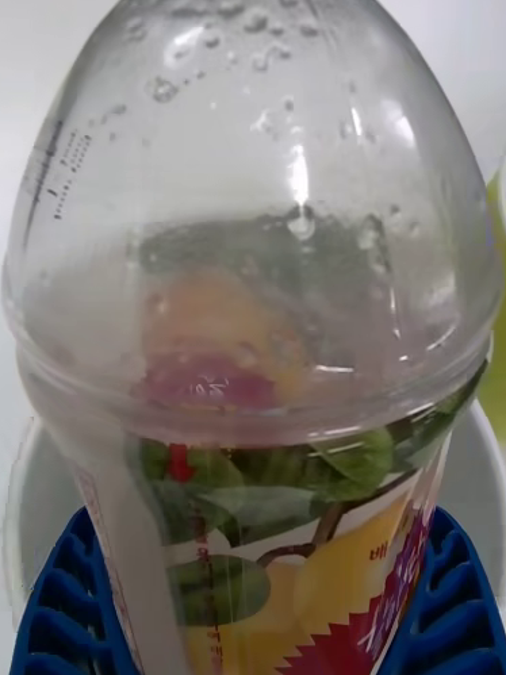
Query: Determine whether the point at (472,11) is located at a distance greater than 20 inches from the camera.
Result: yes
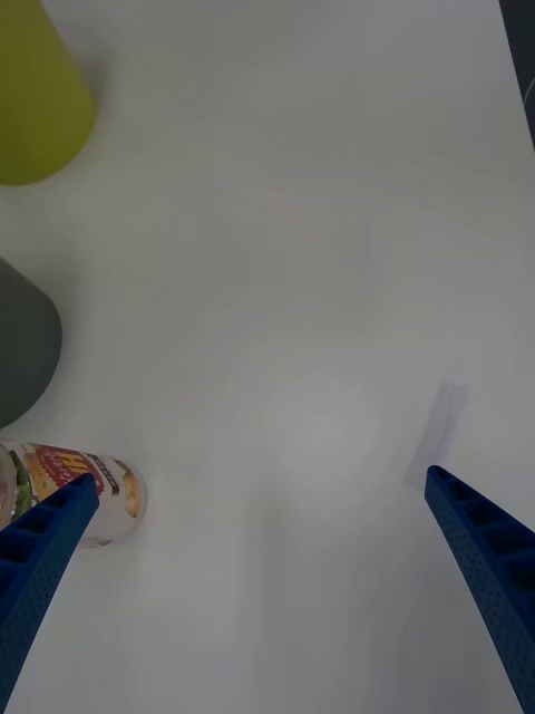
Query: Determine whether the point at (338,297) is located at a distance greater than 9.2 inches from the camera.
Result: yes
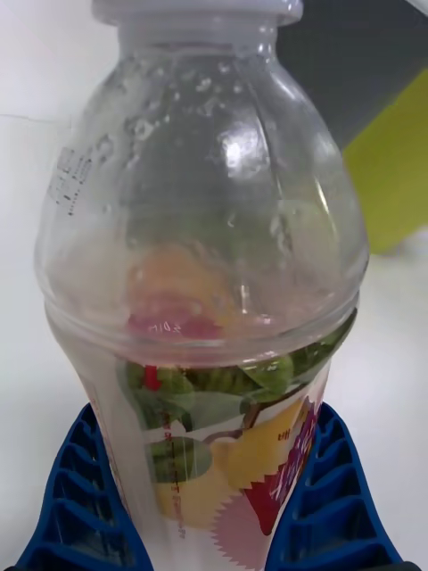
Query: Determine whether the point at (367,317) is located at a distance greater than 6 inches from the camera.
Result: yes
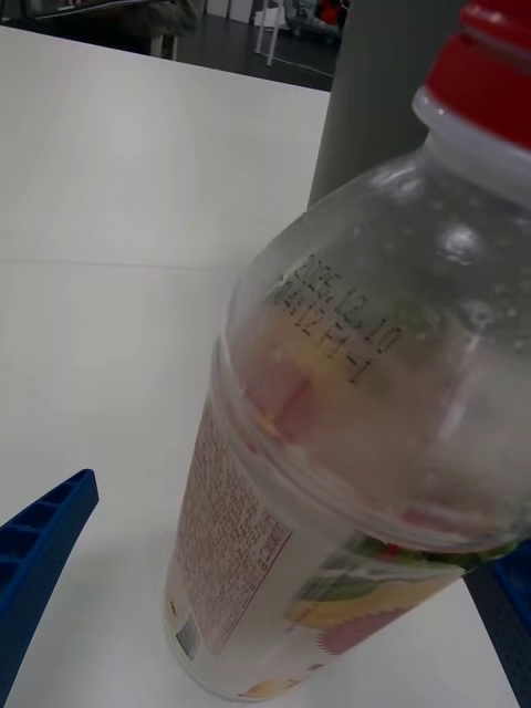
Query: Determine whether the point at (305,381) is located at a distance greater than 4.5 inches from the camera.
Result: no
